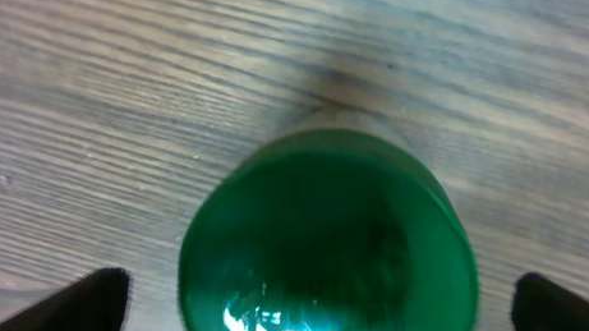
[request] I wonder if the spot at pixel (x=30, y=277) is further away from the camera than the spot at pixel (x=558, y=298). Yes or no?
[reply] yes
[request] depth of the spot at pixel (x=547, y=101)
In inches, please. Leave out the unit.
[reply] 6.0
[request] Please compute the straight-line distance between the spot at pixel (x=558, y=298) and the spot at pixel (x=400, y=5). In inches, please. Leave out the unit.
[reply] 4.6
[request] How far is it from the spot at pixel (x=547, y=101) over to the spot at pixel (x=293, y=200), in inches? Leave out the unit.
[reply] 4.9
[request] Okay, the spot at pixel (x=309, y=223) versus the spot at pixel (x=400, y=5): which one's closer to the camera?
[reply] spot at pixel (x=309, y=223)
[request] Tell me the distance from the camera to the spot at pixel (x=293, y=200). In inches, please. Leave out the unit.
[reply] 3.2
[request] So how far away from us is the spot at pixel (x=351, y=219) in this picture, in inches? Leave out the unit.
[reply] 3.2
